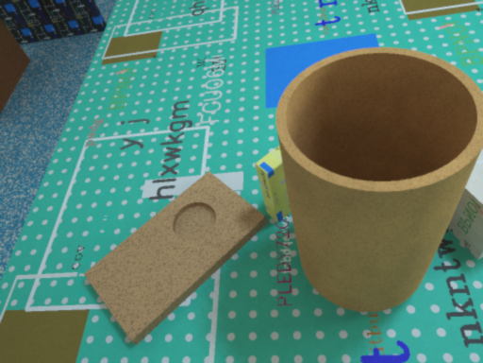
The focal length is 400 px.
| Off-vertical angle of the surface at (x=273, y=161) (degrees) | 89 |
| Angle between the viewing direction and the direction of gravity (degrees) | 39 |
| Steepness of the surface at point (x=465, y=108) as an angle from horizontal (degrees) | 90 |
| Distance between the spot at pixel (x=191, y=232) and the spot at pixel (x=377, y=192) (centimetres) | 20.2 |
